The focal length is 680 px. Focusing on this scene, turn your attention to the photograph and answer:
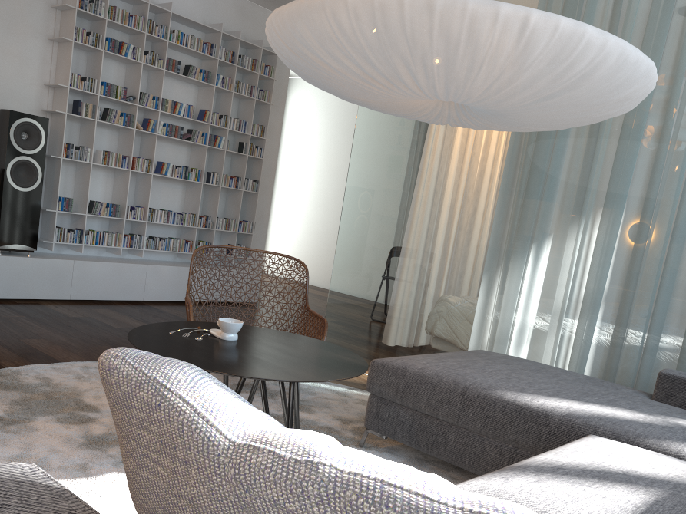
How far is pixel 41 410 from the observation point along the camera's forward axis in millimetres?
2746

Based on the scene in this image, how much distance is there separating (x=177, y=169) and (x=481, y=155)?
3.01m

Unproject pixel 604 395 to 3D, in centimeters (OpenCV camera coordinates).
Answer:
(106, 56, 270)

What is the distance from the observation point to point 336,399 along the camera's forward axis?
3.61m

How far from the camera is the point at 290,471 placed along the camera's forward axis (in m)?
0.46

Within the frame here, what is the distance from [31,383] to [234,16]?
435 cm

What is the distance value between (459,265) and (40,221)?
3331mm

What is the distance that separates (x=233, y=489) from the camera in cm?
49

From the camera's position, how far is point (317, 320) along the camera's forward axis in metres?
3.62

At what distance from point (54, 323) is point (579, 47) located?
12.0 ft

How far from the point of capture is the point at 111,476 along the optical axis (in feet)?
7.26

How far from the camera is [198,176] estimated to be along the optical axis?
6.12 metres

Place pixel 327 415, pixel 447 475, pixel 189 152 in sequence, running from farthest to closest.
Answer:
pixel 189 152, pixel 327 415, pixel 447 475

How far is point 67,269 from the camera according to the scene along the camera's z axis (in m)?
5.17

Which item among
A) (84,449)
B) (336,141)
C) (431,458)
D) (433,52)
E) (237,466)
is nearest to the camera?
(237,466)

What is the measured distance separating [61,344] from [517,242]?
2.65 meters

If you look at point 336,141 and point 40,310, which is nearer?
point 40,310

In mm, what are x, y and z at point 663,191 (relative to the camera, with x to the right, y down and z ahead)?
(1526, -310, 3265)

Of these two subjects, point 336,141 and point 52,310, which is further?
point 336,141

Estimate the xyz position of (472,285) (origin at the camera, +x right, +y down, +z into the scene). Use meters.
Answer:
(0.74, 0.17, 3.90)

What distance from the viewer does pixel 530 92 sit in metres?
2.27

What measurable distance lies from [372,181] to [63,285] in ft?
8.27
